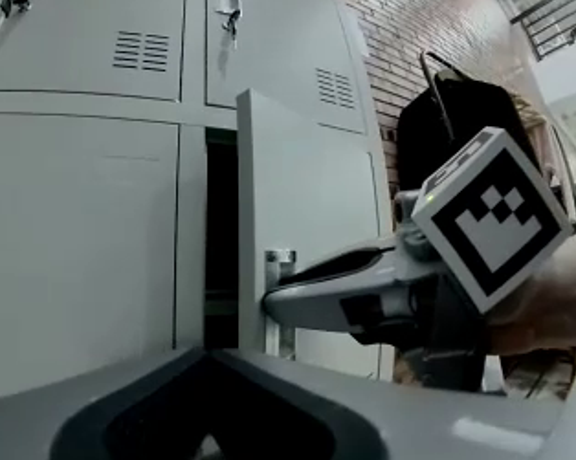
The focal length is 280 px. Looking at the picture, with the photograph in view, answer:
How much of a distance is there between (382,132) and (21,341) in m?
1.222

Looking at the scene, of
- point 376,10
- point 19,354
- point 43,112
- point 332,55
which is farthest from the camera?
point 376,10

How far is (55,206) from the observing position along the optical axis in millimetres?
207

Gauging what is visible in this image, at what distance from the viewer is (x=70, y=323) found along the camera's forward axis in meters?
0.205

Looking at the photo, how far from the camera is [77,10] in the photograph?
0.740ft

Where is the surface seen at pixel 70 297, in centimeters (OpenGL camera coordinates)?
(-20.3, -7.1, -20.8)

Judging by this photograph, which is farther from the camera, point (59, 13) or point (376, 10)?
point (376, 10)

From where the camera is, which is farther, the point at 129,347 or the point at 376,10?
the point at 376,10

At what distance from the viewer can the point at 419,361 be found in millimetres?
176

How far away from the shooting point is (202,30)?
0.315m

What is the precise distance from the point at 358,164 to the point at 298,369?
36.7cm

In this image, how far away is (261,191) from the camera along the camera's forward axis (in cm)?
22.8

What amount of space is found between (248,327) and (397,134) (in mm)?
1149

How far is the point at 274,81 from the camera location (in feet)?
1.183

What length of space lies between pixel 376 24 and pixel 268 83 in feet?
4.300

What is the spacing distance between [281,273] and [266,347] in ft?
0.199

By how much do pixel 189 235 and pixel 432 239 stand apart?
22.3 cm

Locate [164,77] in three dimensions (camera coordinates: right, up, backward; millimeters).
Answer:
(-139, 186, -281)

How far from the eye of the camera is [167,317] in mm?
258

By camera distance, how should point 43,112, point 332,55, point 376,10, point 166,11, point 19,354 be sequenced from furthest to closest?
point 376,10
point 332,55
point 166,11
point 43,112
point 19,354

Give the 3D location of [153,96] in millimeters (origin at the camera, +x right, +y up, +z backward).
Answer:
(-149, 158, -272)

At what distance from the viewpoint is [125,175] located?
24.8 centimetres

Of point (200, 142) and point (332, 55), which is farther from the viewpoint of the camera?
point (332, 55)
